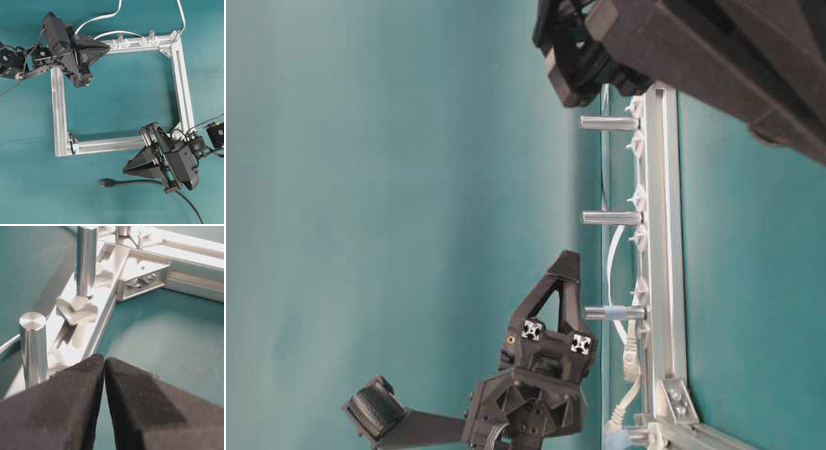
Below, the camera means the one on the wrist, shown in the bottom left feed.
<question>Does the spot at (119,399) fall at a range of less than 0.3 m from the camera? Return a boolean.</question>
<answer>true</answer>
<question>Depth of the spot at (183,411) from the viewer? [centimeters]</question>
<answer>Its depth is about 10.2 cm.</answer>
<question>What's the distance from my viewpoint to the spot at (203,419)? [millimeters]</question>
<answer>97 mm or so.</answer>
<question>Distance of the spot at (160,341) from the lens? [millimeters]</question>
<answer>Approximately 324 mm.</answer>
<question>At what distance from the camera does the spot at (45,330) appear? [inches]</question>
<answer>Roughly 8.3 in from the viewpoint.</answer>
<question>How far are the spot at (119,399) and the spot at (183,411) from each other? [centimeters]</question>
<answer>roughly 3.0 cm</answer>
